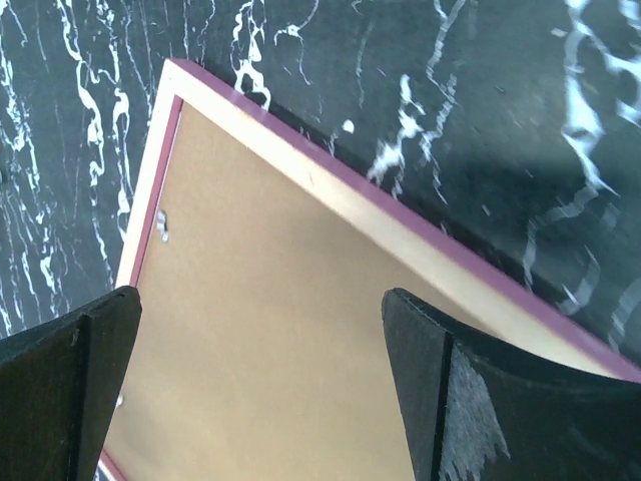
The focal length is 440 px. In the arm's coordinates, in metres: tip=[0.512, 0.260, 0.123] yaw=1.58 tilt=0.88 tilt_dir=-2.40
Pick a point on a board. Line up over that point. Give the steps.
Board: at (272, 245)
Spot straight below the gripper: (371, 245)
Gap right in the picture ≈ -0.063 m
Gap up in the picture ≈ -0.010 m
Picture right, in the arm's axes = (cos(yaw), sin(yaw)) = (cos(1.58), sin(1.58)) = (-0.009, 1.000)
Picture up, in the arm's axes = (-sin(yaw), cos(yaw)) = (-1.000, -0.009)
Move = gap right * picture right + gap up * picture up = -0.063 * (-0.009, 1.000) + (-0.010) * (-1.000, -0.009) = (0.011, -0.063) m
New position = tip + move = (0.512, 0.260) + (0.011, -0.063) = (0.523, 0.197) m
Distance to move = sqrt(0.011^2 + (-0.063)^2) = 0.064 m
Already lined up (within 0.02 m)? 0.064 >= 0.02, so no
